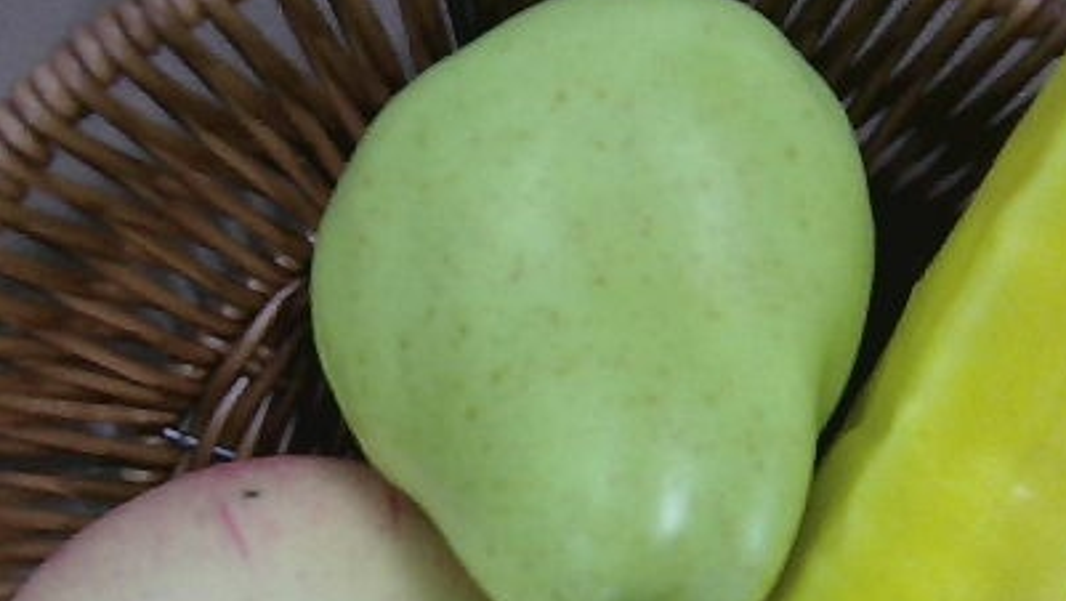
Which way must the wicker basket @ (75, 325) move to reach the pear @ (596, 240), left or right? right
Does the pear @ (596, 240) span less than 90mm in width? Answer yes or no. yes
